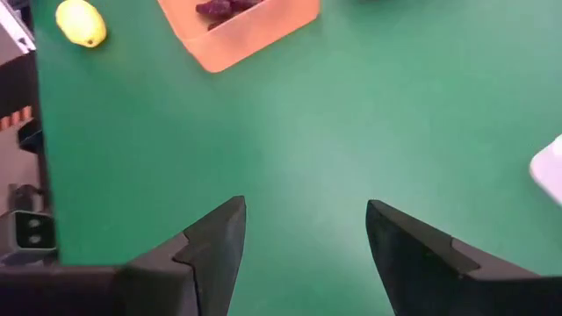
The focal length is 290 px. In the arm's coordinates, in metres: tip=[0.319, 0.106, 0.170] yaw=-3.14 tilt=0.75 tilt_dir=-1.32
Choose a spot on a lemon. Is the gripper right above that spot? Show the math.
Lemon: at (81, 23)
Where the gripper would land: (334, 242)
Gap right in the picture ≈ -0.314 m
Gap up in the picture ≈ 0.282 m
Picture right, in the arm's axes = (cos(yaw), sin(yaw)) = (cos(-3.14), sin(-3.14)) = (-1.000, -0.002)
Picture up, in the arm's axes = (-sin(yaw), cos(yaw)) = (0.002, -1.000)
Move = gap right × picture right + gap up × picture up = -0.314 × (-1.000, -0.002) + 0.282 × (0.002, -1.000) = (0.315, -0.281) m
Target = tip + move = (0.319, 0.106) + (0.315, -0.281) = (0.634, -0.175) m
Length of the move = √(0.315² + (-0.281)²) = 0.422 m
Lined up (within 0.02 m)? 0.422 ≥ 0.02, so no
